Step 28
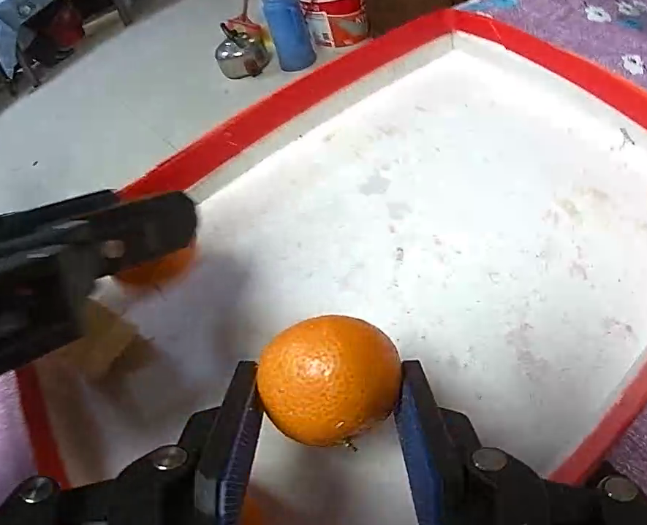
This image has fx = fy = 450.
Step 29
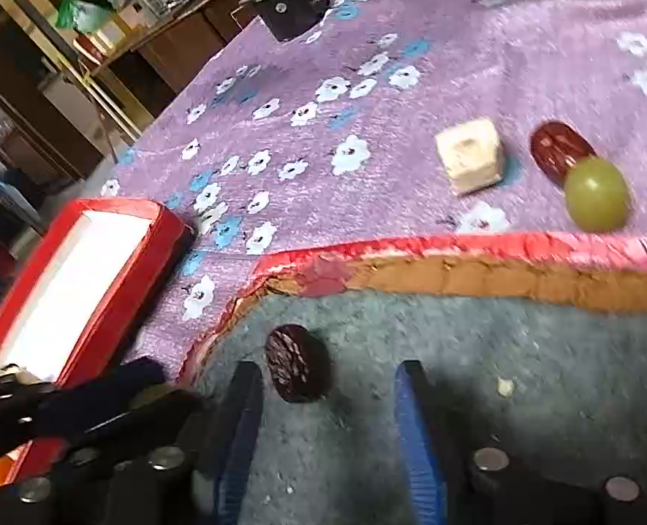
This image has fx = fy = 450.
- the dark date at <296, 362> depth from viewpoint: 145 mm
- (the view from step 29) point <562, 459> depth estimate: 97 mm
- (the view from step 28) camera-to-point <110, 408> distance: 159 mm
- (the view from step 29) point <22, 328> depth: 342 mm
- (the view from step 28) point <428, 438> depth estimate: 85 mm
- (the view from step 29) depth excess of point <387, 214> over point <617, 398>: 94 mm
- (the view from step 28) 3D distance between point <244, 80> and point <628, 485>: 1906 mm
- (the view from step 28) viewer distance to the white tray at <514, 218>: 170 mm
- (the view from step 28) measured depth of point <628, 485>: 63 mm
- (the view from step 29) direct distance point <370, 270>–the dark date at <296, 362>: 44 mm
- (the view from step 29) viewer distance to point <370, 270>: 163 mm
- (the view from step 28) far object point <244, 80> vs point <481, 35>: point <244, 80>
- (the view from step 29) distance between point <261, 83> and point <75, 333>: 254 mm
